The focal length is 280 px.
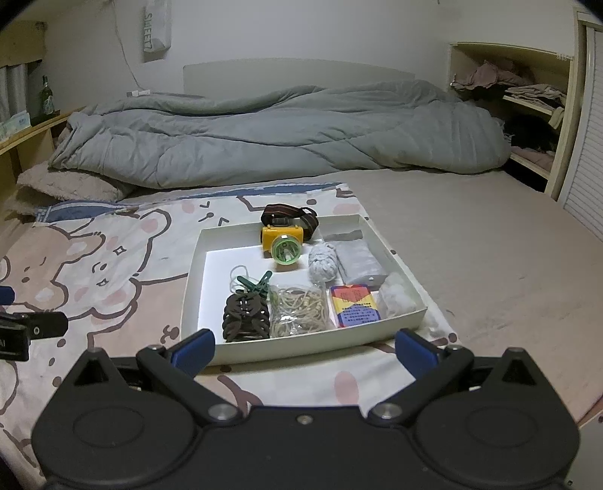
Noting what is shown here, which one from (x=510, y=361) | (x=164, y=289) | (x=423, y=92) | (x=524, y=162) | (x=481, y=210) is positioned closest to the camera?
(x=510, y=361)

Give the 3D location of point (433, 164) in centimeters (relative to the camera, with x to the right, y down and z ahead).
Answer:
(48.0, -36.6, 94.2)

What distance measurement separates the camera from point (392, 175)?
90.7 cm

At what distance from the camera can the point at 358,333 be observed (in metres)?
0.340

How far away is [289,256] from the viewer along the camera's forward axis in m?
0.479

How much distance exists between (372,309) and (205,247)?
0.336 metres

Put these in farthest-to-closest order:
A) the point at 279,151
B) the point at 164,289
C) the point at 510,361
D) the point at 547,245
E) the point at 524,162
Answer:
the point at 524,162, the point at 279,151, the point at 547,245, the point at 164,289, the point at 510,361

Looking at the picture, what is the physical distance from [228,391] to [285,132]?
798mm

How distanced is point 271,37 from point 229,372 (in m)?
1.386

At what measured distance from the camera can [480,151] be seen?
94.8cm

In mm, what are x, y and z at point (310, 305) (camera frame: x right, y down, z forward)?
(5, 62, 391)

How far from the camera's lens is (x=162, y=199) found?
0.761 metres

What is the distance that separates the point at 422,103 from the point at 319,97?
0.506m

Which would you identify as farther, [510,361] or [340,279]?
[340,279]

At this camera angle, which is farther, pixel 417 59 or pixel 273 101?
pixel 417 59

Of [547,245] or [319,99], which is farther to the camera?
[319,99]

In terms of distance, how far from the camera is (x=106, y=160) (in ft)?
2.208

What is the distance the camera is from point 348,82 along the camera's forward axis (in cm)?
118.7

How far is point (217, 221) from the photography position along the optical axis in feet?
2.002

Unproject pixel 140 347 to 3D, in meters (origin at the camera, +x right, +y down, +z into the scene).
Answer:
(-0.241, 0.125, 0.342)

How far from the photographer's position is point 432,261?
0.541 metres

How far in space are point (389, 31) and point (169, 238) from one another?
1448mm

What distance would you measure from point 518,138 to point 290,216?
1294 mm
